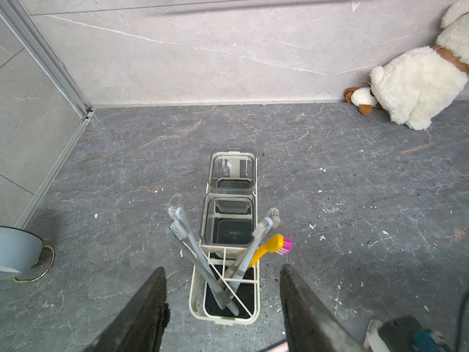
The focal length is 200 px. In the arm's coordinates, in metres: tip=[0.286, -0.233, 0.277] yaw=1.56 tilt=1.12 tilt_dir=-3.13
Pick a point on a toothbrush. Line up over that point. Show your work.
Toothbrush: at (208, 275)
Going straight down, the gripper lands at: (230, 313)
Gap right in the picture ~ -0.024 m
Gap up in the picture ~ 0.031 m
Picture right, in the arm's axes = (cos(yaw), sin(yaw)) = (cos(1.56), sin(1.56)) = (0.011, 1.000)
Picture up, in the arm's axes = (-sin(yaw), cos(yaw)) = (-1.000, 0.011)
Move = gap right * picture right + gap up * picture up = -0.024 * (0.011, 1.000) + 0.031 * (-1.000, 0.011) = (-0.031, -0.024) m
New position = tip + move = (0.286, -0.233) + (-0.031, -0.024) = (0.255, -0.257) m
Length of the move = sqrt((-0.031)**2 + (-0.024)**2) = 0.039 m
Lined up to begin with (within 0.02 m)? 0.039 >= 0.02, so no
